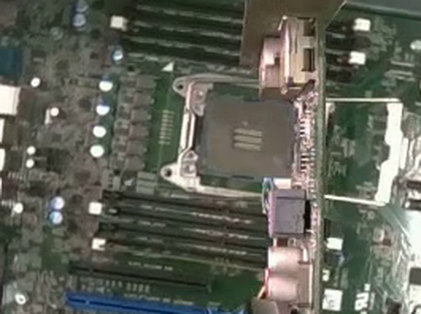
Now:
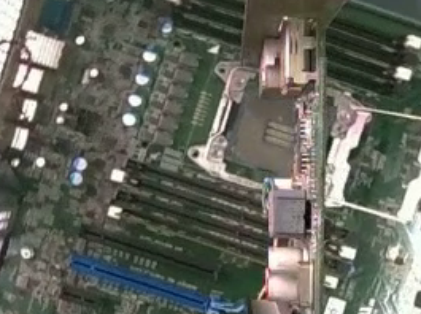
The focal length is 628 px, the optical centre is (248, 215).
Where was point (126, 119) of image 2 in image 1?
[94, 151]
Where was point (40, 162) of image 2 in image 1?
[18, 208]
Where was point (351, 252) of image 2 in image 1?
[338, 242]
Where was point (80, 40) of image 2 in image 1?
[35, 82]
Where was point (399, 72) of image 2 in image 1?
[353, 57]
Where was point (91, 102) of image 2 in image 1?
[57, 140]
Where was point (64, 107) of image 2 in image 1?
[32, 150]
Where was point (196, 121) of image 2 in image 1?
[163, 140]
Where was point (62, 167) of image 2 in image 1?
[41, 209]
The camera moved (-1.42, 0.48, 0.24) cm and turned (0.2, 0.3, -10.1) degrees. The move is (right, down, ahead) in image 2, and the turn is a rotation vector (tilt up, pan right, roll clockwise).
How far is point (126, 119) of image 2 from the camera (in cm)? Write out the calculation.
In image 1: (94, 151)
Lens distortion: small
With the camera's turn undone = (94, 151) rotated by (-0.2, -0.3, 10.1) degrees = (104, 127)
Parallax in x = 104 - 126 = -22 px
Pixels from centre = 104 - 248 = -144 px
Depth = (focal length · move right - pixels from centre · move ahead) / parallax = (628 · (-1.42) - (-144) · 0.24) / (-22) = (-891.76 - (-34.56)) / (-22) = -857.2 / (-22) = 39.0 cm
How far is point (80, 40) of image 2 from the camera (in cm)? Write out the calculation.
In image 1: (35, 82)
Lens distortion: small
With the camera's turn undone = (35, 82) rotated by (-0.2, -0.3, 10.1) degrees = (58, 48)
Parallax in x = 58 - 80 = -22 px
Pixels from centre = 58 - 248 = -190 px
Depth = (focal length · move right - pixels from centre · move ahead) / parallax = (628 · (-1.42) - (-190) · 0.24) / (-22) = (-891.76 - (-45.6)) / (-22) = -846.16 / (-22) = 38.5 cm
